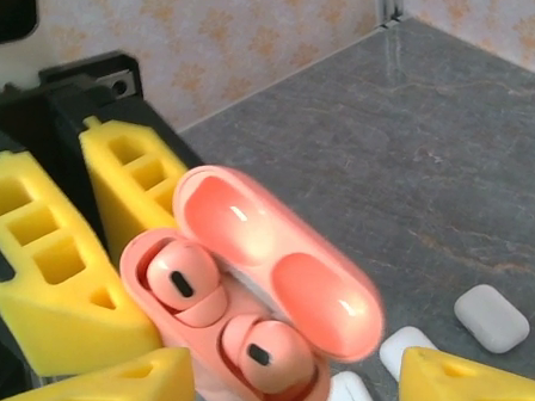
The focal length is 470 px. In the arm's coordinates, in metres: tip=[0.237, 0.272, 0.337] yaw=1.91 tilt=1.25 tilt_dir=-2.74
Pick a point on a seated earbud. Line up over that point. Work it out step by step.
Seated earbud: pixel (184, 273)
Where the gripper would land: (308, 393)
Offset right in the image ≈ -0.024 m
Offset up in the image ≈ 0.020 m
Image right, in the arm's axes = (cos(yaw), sin(yaw)) = (cos(1.91), sin(1.91)) = (-0.333, 0.943)
Image up, in the arm's axes = (-sin(yaw), cos(yaw)) = (-0.943, -0.333)
Move = offset right × image right + offset up × image up = -0.024 × (-0.333, 0.943) + 0.020 × (-0.943, -0.333) = (-0.011, -0.029) m
Target = tip + move = (0.237, 0.272) + (-0.011, -0.029) = (0.226, 0.243) m
Distance to move = √((-0.011)² + (-0.029)²) = 0.031 m
Lined up to begin with (within 0.02 m)? 0.031 ≥ 0.02, so no
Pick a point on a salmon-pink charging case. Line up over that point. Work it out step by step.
Salmon-pink charging case: pixel (284, 273)
Where the gripper would land: (308, 393)
Offset right in the image ≈ -0.002 m
Offset up in the image ≈ 0.023 m
Image right, in the arm's axes = (cos(yaw), sin(yaw)) = (cos(1.91), sin(1.91)) = (-0.333, 0.943)
Image up, in the arm's axes = (-sin(yaw), cos(yaw)) = (-0.943, -0.333)
Move = offset right × image right + offset up × image up = -0.002 × (-0.333, 0.943) + 0.023 × (-0.943, -0.333) = (-0.021, -0.010) m
Target = tip + move = (0.237, 0.272) + (-0.021, -0.010) = (0.216, 0.262) m
Distance to move = √((-0.021)² + (-0.010)²) = 0.023 m
Lined up to begin with (within 0.02 m)? 0.023 ≥ 0.02, so no
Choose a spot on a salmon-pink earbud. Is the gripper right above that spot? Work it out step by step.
Salmon-pink earbud: pixel (269, 351)
Where the gripper would land: (308, 393)
Offset right in the image ≈ -0.007 m
Offset up in the image ≈ 0.006 m
Image right, in the arm's axes = (cos(yaw), sin(yaw)) = (cos(1.91), sin(1.91)) = (-0.333, 0.943)
Image up, in the arm's axes = (-sin(yaw), cos(yaw)) = (-0.943, -0.333)
Move = offset right × image right + offset up × image up = -0.007 × (-0.333, 0.943) + 0.006 × (-0.943, -0.333) = (-0.003, -0.009) m
Target = tip + move = (0.237, 0.272) + (-0.003, -0.009) = (0.234, 0.263) m
Distance to move = √((-0.003)² + (-0.009)²) = 0.009 m
Lined up (within 0.02 m)? 0.009 < 0.02, so yes
